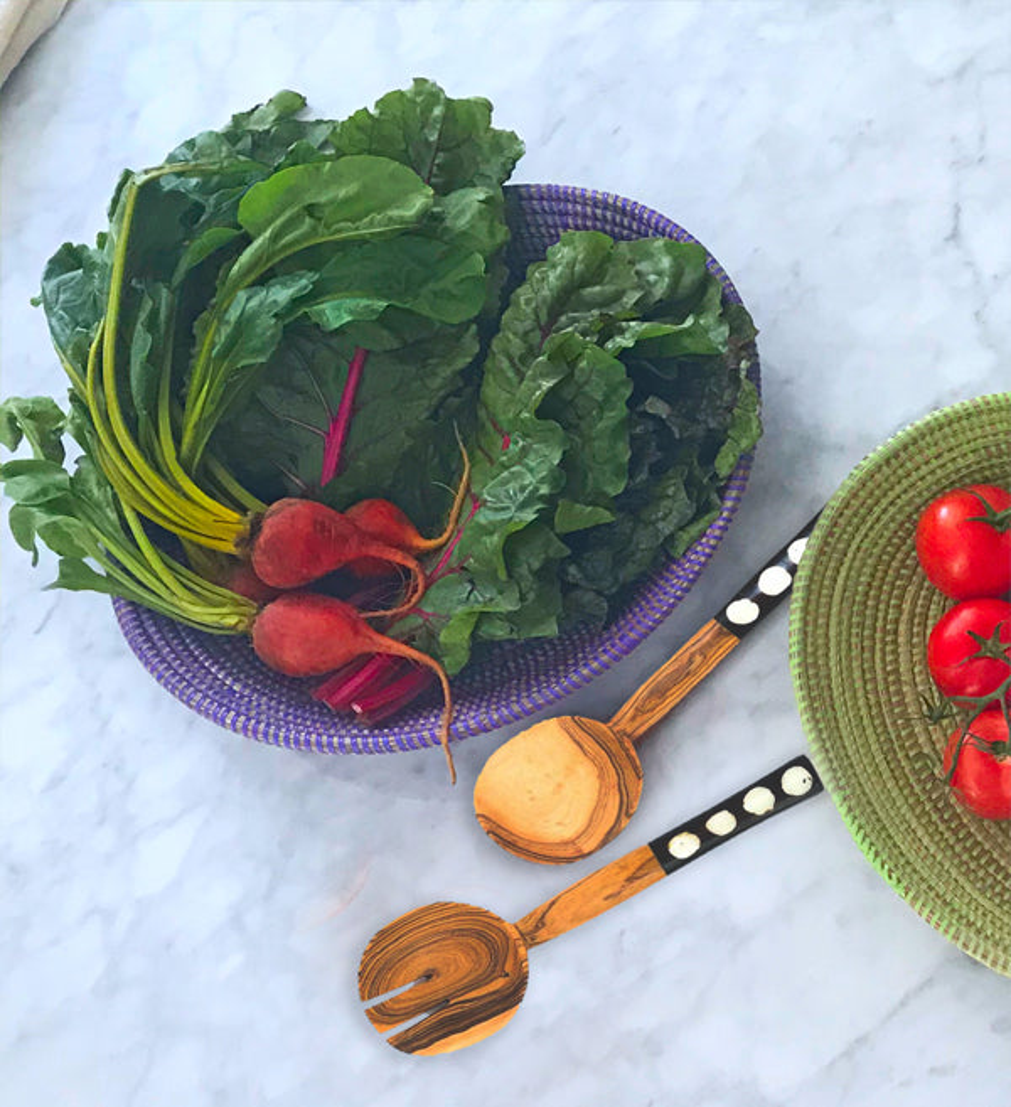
[INFO] the green woven plate at 887,678 distance to camera (inches): 39.2
[INFO] camera depth of the purple woven basket at 502,666 (inches): 40.6
[INFO] nearest pick (the point at 821,63, the leafy green vegetable at 593,438): leafy green vegetable at 593,438
[INFO] camera depth of the wooden salad spoon at 487,952 (inches): 41.5
[INFO] straight-line distance the purple woven basket at 502,666 to the point at 361,703 (inches): 3.3
[INFO] depth to the point at 388,944 (inches): 42.0
[INFO] camera-to-point at 361,703 distance (inches): 40.2
[INFO] depth at the point at 959,44 (inches): 42.7
